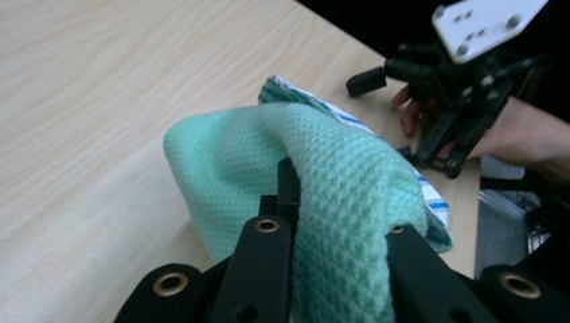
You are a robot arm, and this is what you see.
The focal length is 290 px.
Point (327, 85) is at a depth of 12 inches.
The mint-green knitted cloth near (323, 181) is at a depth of 3 inches.
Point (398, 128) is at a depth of 13 inches.
